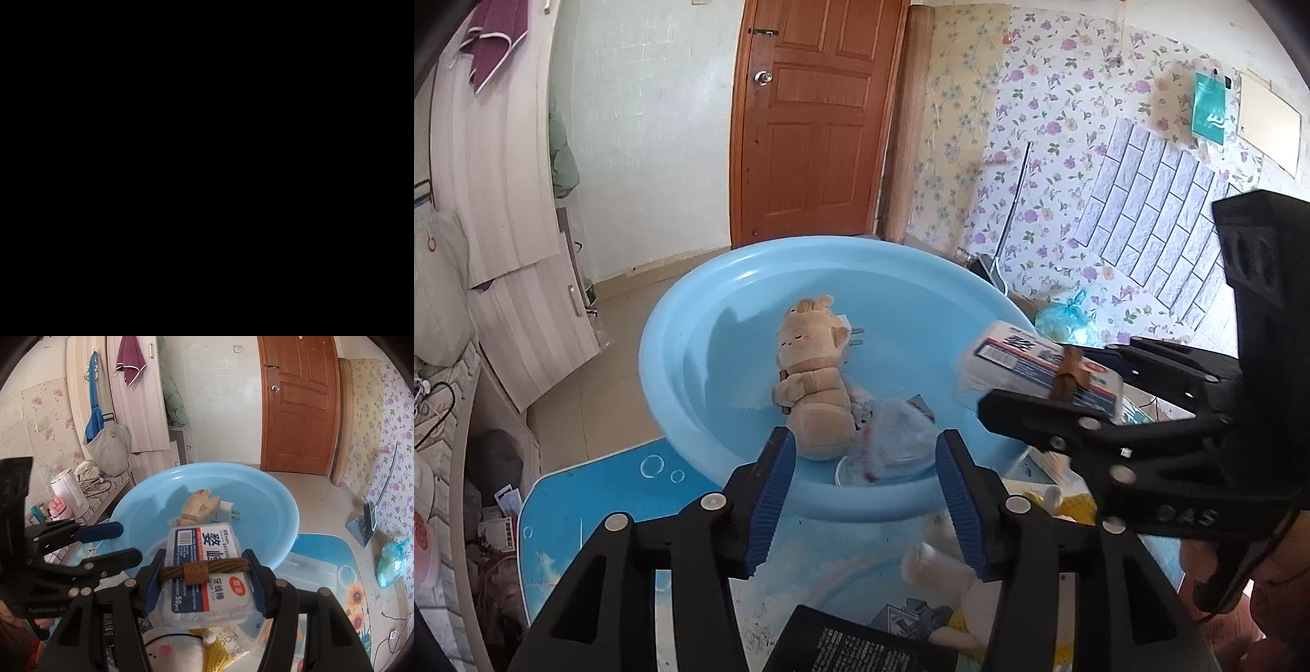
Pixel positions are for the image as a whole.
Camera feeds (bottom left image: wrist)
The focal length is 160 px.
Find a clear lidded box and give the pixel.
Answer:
(310,568)

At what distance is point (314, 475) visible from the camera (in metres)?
1.451

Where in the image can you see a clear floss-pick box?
[224, 591]

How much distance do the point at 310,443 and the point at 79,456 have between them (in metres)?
2.052

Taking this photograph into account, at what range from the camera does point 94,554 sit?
0.848 ft

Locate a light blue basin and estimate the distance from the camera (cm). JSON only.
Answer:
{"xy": [284, 501], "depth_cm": 19.2}

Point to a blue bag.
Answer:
[390,563]

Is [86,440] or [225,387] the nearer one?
[86,440]

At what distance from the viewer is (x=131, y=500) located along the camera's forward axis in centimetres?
23.1

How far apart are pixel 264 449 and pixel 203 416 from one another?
67.2cm

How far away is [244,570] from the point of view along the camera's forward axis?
9.0cm

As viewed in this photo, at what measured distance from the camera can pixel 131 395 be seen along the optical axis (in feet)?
2.020

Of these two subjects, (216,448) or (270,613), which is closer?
(270,613)

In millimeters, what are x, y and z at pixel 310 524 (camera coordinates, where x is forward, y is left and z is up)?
(953, -748, -101)

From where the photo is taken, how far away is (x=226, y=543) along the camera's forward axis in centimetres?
11.1

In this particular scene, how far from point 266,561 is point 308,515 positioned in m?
1.162

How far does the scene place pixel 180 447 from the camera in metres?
1.186

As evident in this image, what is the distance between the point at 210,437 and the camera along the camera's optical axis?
141.3 cm

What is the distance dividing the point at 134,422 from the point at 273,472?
1381mm

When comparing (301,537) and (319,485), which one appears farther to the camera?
(319,485)

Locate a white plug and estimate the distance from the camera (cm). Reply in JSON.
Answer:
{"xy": [227, 514], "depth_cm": 27.4}

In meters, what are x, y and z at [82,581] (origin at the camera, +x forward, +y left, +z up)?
(0.074, 0.082, -0.047)

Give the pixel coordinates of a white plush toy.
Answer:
(170,651)
